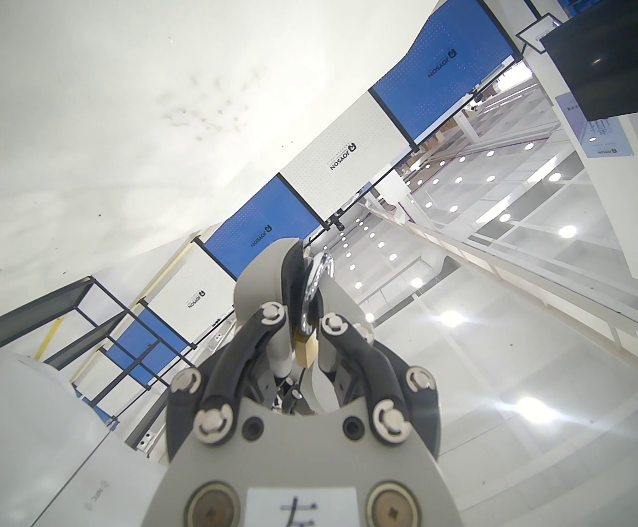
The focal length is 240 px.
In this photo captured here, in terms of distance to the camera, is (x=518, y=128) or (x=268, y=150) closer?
(x=268, y=150)

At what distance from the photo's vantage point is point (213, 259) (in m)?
3.667

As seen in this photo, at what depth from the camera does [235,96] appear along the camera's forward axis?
188 millimetres

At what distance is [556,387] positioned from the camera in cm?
530.3

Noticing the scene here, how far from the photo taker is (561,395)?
512.5 cm

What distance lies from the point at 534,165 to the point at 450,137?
3986 millimetres

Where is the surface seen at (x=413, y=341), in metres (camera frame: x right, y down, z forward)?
(3.835, 2.829, 8.753)

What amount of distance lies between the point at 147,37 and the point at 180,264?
4.325 meters

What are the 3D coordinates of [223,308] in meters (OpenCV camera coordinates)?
(-1.452, 0.739, 3.994)

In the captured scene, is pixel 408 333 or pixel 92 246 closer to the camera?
pixel 92 246

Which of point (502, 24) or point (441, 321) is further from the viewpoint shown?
point (441, 321)

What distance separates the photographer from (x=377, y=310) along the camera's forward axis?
10.076 m

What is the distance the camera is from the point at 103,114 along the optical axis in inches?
4.53

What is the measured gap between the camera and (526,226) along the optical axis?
7.478 m

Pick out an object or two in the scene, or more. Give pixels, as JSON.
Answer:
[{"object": "lock", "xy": [304, 351]}]

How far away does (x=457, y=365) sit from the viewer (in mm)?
7335

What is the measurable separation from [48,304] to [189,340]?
2.903 m

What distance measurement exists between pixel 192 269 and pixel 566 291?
810.7 centimetres
